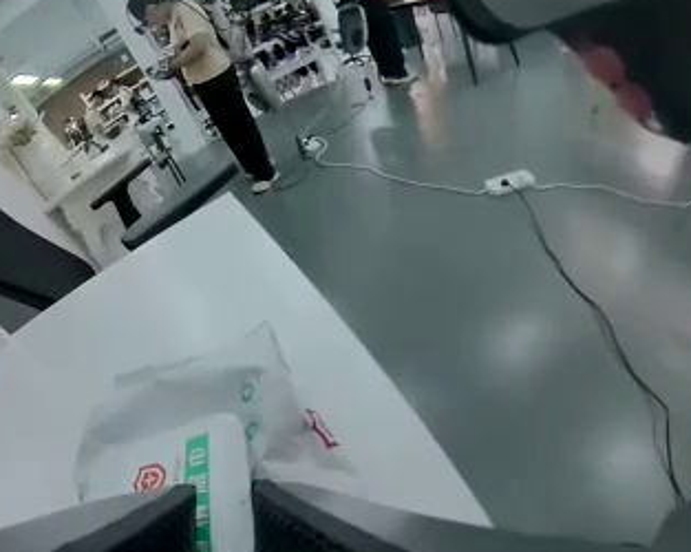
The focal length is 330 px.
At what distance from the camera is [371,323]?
1273mm

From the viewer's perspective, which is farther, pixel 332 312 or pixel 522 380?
pixel 522 380

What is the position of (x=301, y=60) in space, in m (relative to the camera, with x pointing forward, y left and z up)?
(3.743, 0.367, 2.567)

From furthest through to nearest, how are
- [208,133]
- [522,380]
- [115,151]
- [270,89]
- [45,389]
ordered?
[208,133]
[270,89]
[115,151]
[522,380]
[45,389]

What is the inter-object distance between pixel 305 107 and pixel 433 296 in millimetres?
2919

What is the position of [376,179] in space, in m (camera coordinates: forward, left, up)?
(2.035, -0.192, 0.561)

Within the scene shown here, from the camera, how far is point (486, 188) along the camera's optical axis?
1739 mm

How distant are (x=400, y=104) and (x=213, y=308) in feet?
10.121

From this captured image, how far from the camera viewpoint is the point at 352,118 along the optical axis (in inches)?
113.56

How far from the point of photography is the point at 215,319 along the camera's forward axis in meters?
0.218

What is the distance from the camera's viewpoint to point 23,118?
82.4cm

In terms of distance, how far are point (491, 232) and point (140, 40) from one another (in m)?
3.596

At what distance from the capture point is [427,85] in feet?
10.320

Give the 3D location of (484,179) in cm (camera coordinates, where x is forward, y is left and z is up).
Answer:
(180.7, -73.4, 49.8)

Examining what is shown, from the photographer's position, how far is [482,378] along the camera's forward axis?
1.051 m

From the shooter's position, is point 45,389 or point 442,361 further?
point 442,361

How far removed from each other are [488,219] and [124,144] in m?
1.637

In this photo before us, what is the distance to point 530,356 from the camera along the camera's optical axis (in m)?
1.078

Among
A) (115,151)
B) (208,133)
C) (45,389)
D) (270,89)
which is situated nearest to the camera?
(45,389)

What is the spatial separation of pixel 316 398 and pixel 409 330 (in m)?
1.105

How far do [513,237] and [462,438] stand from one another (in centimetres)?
89.6

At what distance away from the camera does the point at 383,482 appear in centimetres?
12.3

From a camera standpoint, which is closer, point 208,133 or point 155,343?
point 155,343
